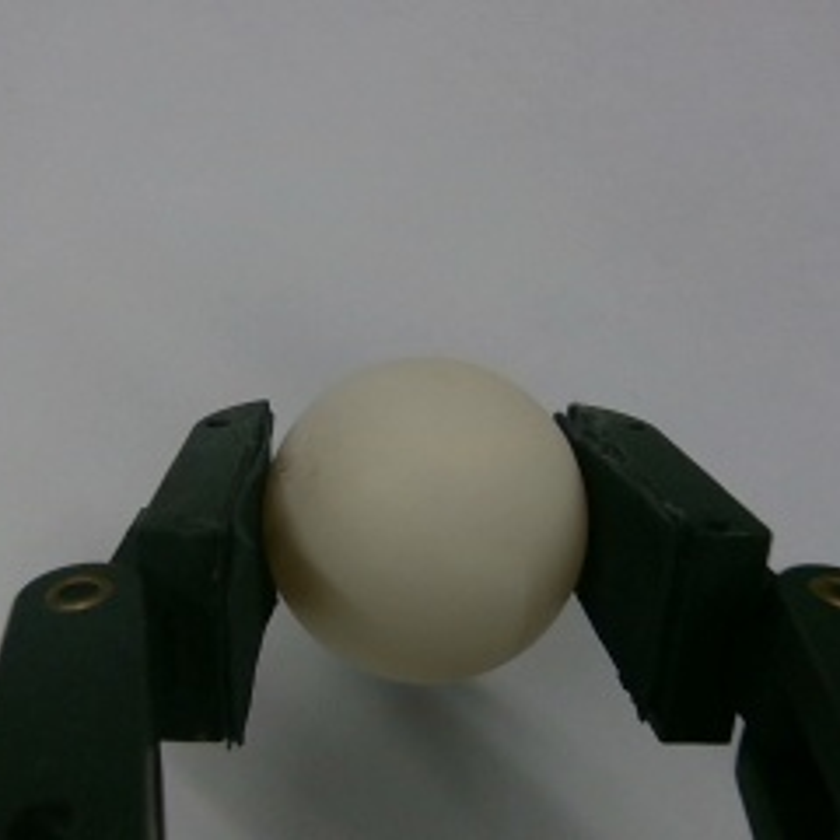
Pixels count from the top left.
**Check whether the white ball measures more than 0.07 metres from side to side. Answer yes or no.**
No

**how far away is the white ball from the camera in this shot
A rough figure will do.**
The white ball lies at roughly 0.08 metres from the camera.

